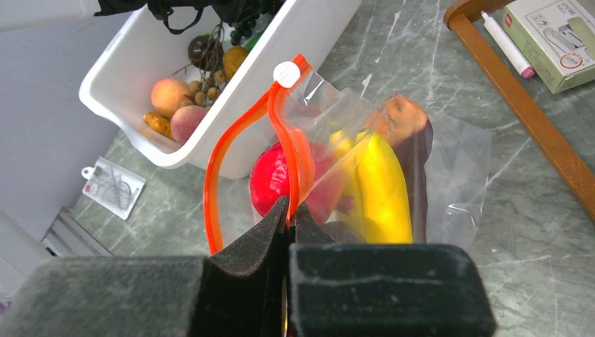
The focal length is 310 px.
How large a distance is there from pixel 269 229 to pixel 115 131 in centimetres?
71.5

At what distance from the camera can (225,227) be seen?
45.4 cm

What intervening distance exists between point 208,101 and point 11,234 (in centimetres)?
31.0

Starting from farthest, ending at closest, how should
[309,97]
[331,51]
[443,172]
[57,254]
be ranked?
[57,254]
[331,51]
[443,172]
[309,97]

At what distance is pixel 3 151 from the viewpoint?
538 mm

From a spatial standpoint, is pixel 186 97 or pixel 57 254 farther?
pixel 57 254

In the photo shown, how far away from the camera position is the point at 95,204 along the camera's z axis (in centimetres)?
60.5

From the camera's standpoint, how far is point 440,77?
1.313 feet

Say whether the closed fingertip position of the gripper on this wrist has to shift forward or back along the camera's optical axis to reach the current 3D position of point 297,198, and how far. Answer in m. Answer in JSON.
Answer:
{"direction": "back", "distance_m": 0.021}

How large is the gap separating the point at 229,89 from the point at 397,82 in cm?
23.2

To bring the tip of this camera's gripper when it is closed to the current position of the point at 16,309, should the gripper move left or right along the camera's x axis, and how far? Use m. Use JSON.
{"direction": "left", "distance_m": 0.023}

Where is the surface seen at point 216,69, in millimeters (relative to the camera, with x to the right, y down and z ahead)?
(-158, -179, 556)

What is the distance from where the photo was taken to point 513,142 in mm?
337

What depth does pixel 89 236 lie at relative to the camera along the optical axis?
1.892 feet

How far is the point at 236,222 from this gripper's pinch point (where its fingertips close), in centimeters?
32.2

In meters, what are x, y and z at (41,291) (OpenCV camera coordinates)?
(-0.027, 0.013, 0.031)

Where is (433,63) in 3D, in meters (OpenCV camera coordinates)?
(0.178, -0.141, 0.411)

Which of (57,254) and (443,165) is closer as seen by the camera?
(443,165)

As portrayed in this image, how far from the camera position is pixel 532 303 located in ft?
0.925

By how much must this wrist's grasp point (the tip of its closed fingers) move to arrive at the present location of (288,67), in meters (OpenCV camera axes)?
(-0.003, -0.079, 0.035)

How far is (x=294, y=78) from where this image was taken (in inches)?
7.19

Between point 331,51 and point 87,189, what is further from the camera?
point 87,189

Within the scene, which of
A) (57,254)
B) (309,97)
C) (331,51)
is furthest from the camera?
(57,254)

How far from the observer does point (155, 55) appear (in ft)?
1.766

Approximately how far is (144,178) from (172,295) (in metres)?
0.610

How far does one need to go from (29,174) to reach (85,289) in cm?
74.2

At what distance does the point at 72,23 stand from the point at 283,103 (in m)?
0.616
